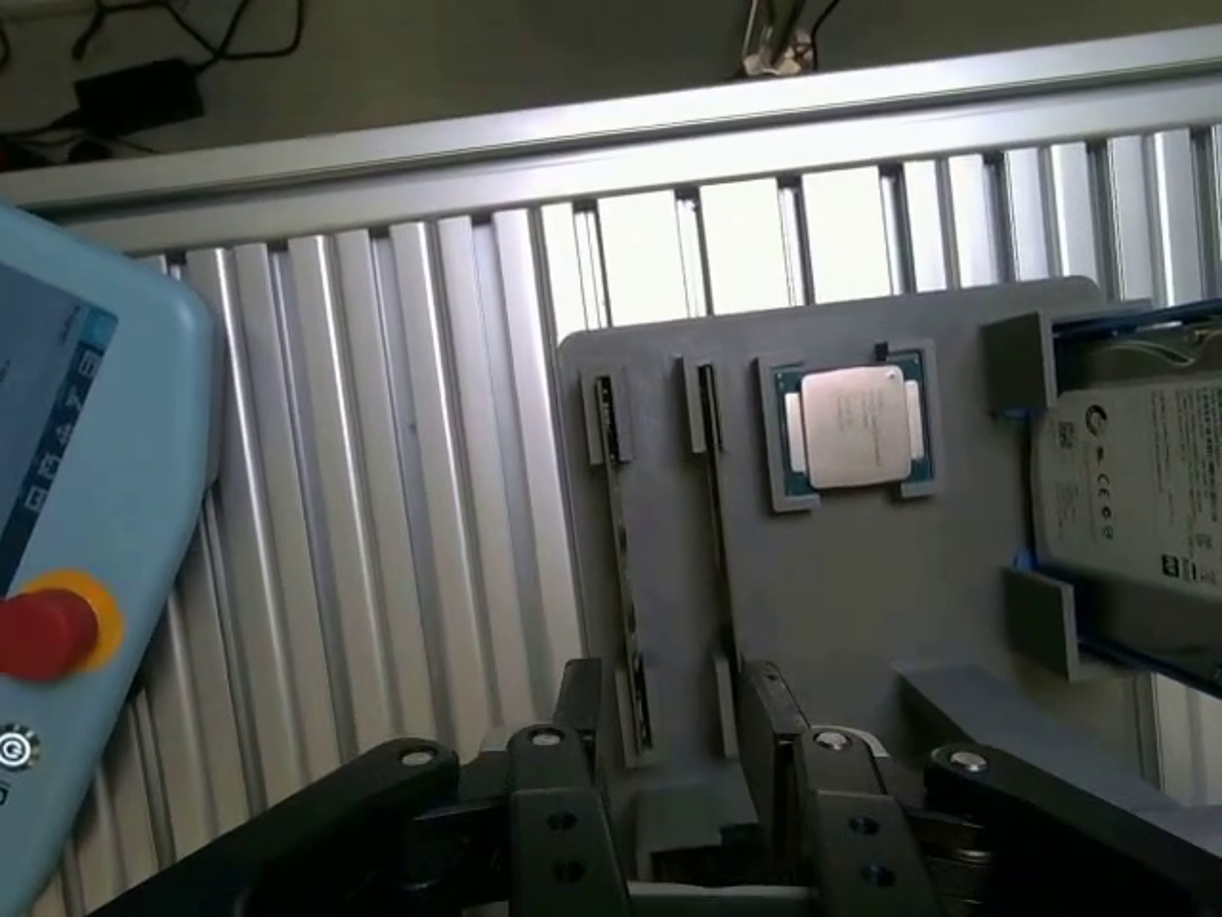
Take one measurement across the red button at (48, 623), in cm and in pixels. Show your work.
Physical size ≈ 2.9 cm
Opposite edges: (48, 591), (48, 679)
Size in the image = 679 − 591 = 88 px
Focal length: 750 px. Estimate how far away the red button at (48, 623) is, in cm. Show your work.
Distance from the camera = focal length × physical size / size in the image = 750 × 2.9 / 88 = 24.7 cm
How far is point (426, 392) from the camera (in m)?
0.29
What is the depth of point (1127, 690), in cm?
29.3
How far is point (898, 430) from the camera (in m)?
0.27
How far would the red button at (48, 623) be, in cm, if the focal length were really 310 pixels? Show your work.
Distance from the camera = focal length × physical size / size in the image = 310 × 2.9 / 88 = 10.2 cm
